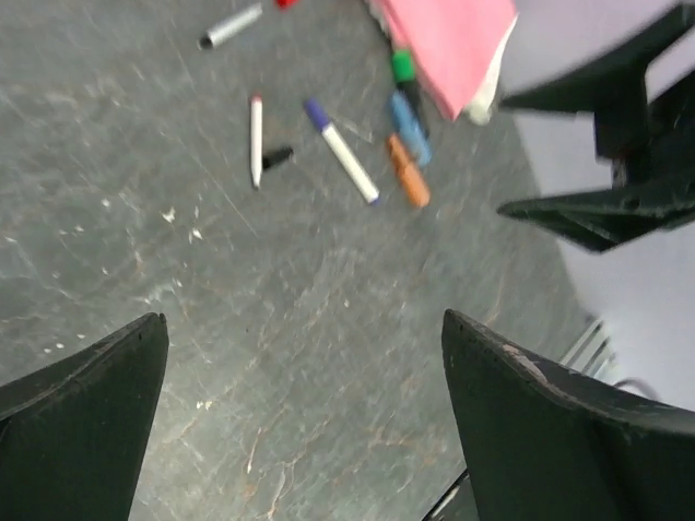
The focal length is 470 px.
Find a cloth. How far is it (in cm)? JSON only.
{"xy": [450, 42], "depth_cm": 59.2}
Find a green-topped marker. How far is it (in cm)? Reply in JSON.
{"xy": [404, 71], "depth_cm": 55.1}
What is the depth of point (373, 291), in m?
0.473
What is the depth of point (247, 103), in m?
0.419
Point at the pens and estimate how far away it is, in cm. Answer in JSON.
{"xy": [350, 162], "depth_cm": 47.6}
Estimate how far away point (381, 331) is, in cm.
47.0
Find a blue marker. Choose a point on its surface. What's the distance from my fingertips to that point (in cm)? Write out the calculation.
Where the fingertips would meet: pixel (302, 319), depth ≈ 14.9 cm
Blue marker: pixel (408, 113), depth ≈ 53.0 cm
Forward = object depth - fingertip depth = 53.0 - 14.9 = 38.1 cm
Right of the fingertips ≈ 11.3 cm
Down from the fingertips ≈ -18.4 cm
Distance = √(forward² + right² + down²) = √(38.1² + 11.3² + (-18.4)²) = 43.8 cm
